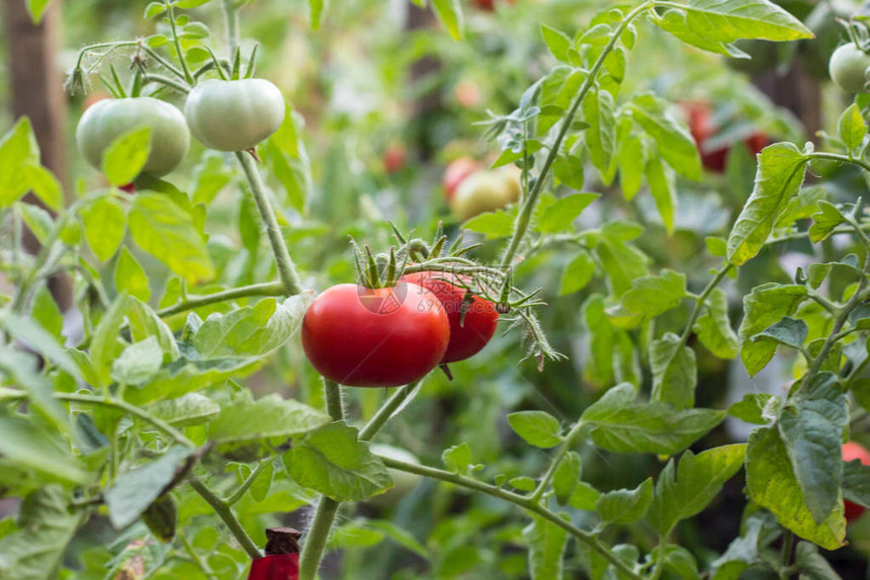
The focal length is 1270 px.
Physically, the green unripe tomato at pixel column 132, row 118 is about 6 cm in length.
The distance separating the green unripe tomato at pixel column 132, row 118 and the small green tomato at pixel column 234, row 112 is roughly 5 cm.
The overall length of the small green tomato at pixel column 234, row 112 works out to 5 cm.
